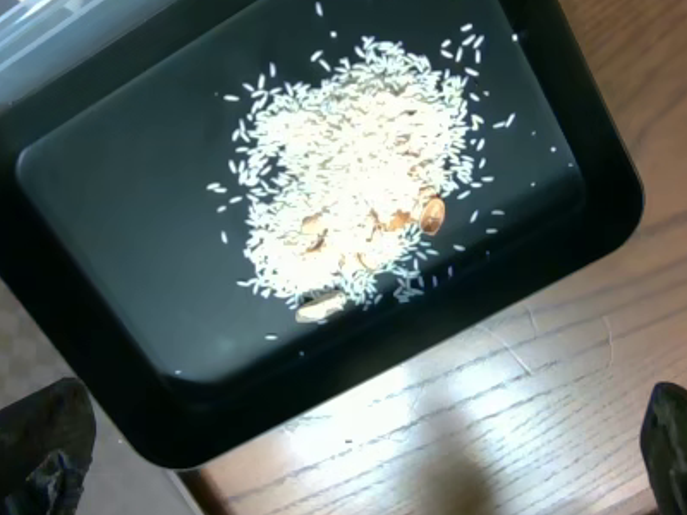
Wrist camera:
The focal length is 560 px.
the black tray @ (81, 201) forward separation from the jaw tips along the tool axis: 0.188 m.
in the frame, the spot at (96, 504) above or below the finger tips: Below.
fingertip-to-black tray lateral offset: 0.143 m to the left.
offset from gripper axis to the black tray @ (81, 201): 0.143 m to the left, 0.034 m down.
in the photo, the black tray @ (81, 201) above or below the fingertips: Above.
